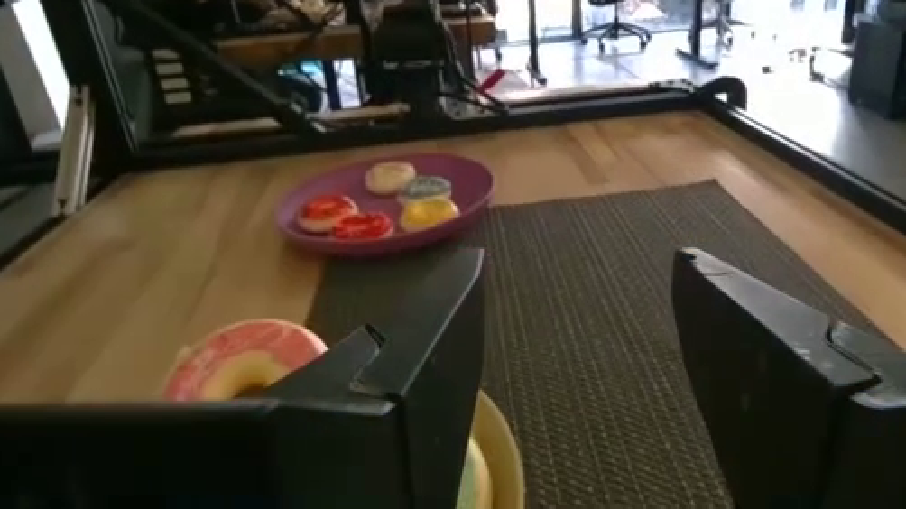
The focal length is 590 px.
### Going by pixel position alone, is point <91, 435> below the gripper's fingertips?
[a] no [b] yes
[b]

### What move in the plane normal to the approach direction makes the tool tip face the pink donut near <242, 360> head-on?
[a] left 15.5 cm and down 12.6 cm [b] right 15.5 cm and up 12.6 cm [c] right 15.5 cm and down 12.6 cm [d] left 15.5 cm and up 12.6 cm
[a]

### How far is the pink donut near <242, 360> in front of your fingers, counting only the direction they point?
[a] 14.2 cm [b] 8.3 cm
[a]

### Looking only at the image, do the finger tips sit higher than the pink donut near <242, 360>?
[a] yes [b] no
[a]

